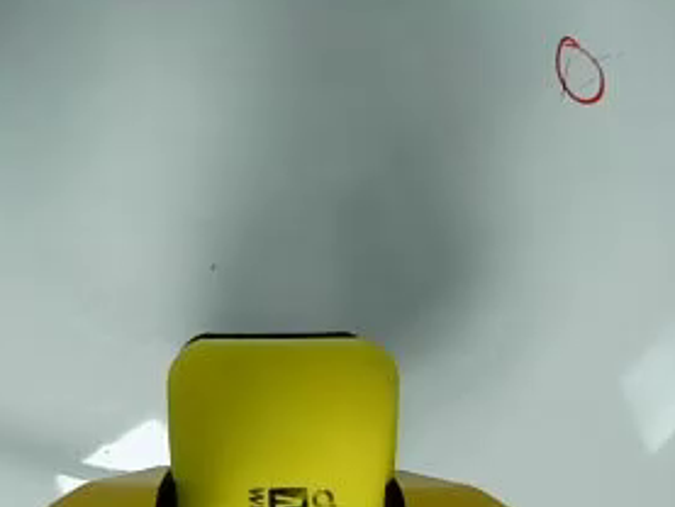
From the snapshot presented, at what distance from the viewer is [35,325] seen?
160 millimetres

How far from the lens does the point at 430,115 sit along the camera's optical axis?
192 mm

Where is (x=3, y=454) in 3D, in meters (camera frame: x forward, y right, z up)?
(0.153, -0.124, -0.077)

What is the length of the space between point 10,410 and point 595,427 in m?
0.240

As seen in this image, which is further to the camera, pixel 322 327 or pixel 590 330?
pixel 590 330

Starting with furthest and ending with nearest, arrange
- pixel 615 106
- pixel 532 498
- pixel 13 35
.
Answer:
pixel 615 106 → pixel 532 498 → pixel 13 35

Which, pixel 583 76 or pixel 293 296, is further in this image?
pixel 583 76

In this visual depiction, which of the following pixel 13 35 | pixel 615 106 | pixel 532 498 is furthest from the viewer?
pixel 615 106

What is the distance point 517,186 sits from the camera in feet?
0.647

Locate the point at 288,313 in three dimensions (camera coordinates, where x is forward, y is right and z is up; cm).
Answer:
(17.7, -1.7, -2.1)

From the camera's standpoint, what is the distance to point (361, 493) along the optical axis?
0.093m

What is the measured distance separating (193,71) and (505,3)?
14.0cm

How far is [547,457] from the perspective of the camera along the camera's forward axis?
0.634ft

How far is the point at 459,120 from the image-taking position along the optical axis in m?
0.194

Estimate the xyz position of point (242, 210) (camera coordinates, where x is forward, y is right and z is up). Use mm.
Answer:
(176, -33, 15)

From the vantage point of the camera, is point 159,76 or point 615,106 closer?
point 159,76

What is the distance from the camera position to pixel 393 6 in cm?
19.3

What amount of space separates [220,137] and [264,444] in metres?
0.118

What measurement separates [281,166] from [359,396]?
0.104m

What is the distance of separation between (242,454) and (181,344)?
0.086 m

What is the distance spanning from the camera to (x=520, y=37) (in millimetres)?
204

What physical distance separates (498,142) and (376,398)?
0.444ft

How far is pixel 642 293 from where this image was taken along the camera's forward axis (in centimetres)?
20.7
